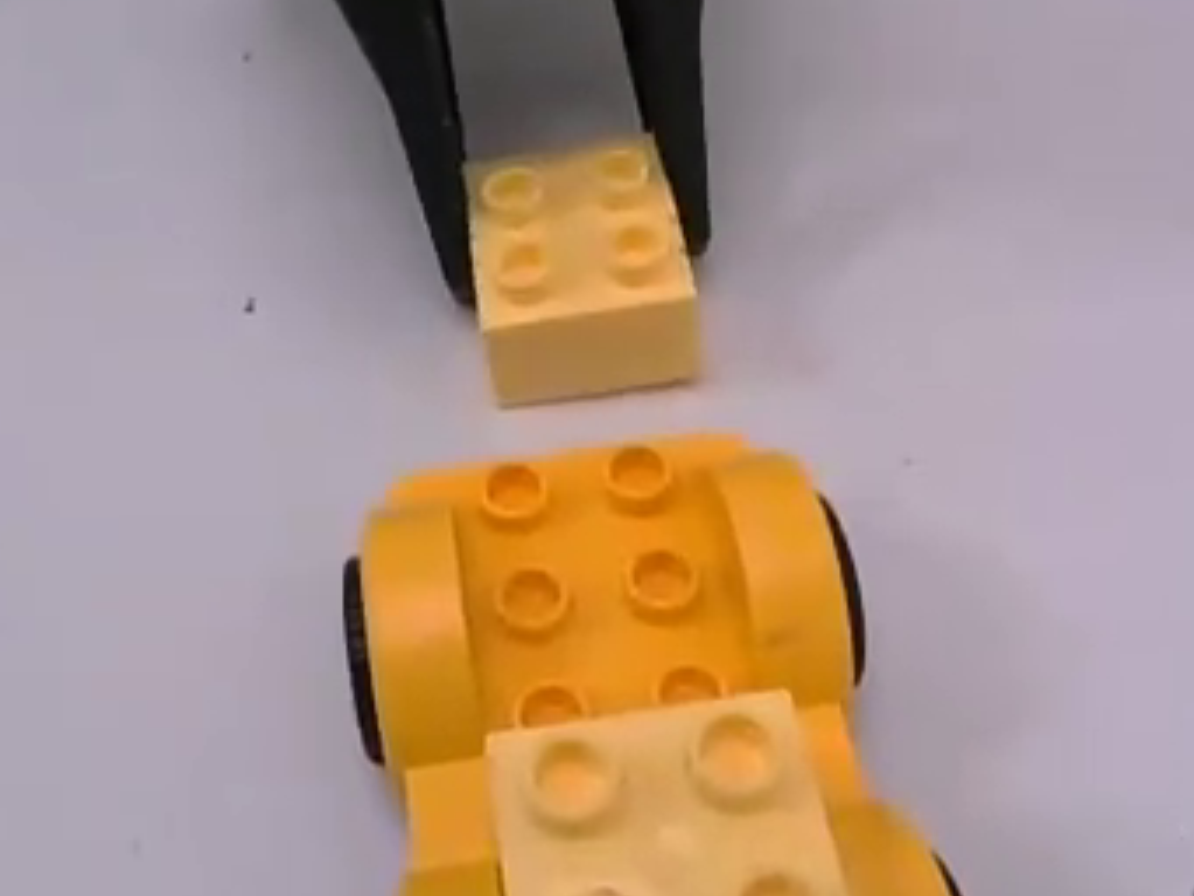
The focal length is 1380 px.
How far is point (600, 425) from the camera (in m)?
0.211
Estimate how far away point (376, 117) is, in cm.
26.1
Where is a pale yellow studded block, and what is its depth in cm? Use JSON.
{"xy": [586, 285], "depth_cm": 20.5}
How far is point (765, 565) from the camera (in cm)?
15.6
